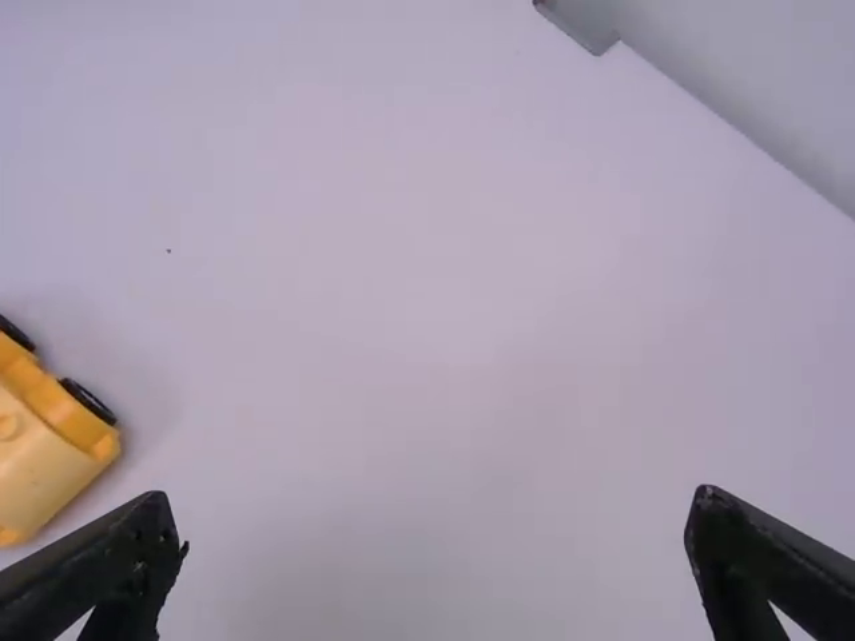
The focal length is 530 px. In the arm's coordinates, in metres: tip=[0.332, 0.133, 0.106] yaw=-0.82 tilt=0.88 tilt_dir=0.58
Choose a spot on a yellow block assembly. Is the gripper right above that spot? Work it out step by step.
Yellow block assembly: at (58, 433)
Where the gripper would land: (366, 541)
Error right in the picture ≈ -0.116 m
Error up in the picture ≈ 0.036 m
Picture right, in the arm's axes = (cos(yaw), sin(yaw)) = (cos(-0.82), sin(-0.82)) = (0.682, -0.731)
Picture up, in the arm's axes = (-sin(yaw), cos(yaw)) = (0.731, 0.682)
Move = error right × picture right + error up × picture up = -0.116 × (0.682, -0.731) + 0.036 × (0.731, 0.682) = (-0.053, 0.109) m
Target = tip + move = (0.332, 0.133) + (-0.053, 0.109) = (0.279, 0.242) m
Distance to move = √((-0.053)² + 0.109²) = 0.121 m
Lined up (within 0.02 m)? 0.121 ≥ 0.02, so no
